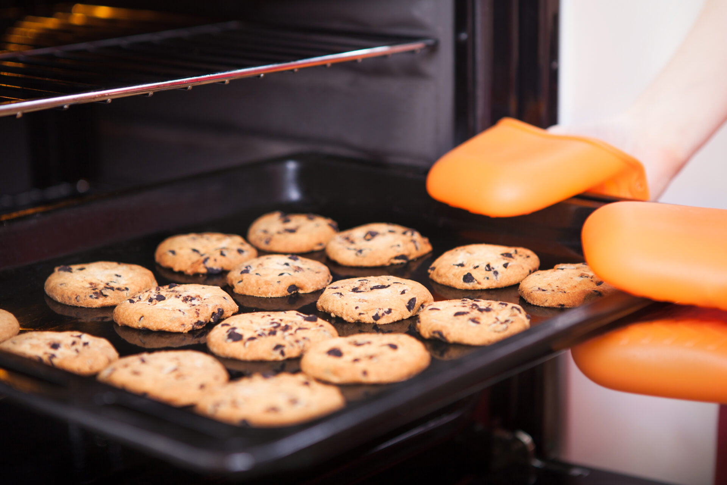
approx. length of the cookie near (270,401)	7.6 cm
greater camera distance (the orange oven mitt near (531,170), the cookie near (270,401))	the orange oven mitt
line length the cookie near (270,401) to the orange oven mitt near (531,170)	28.2 cm
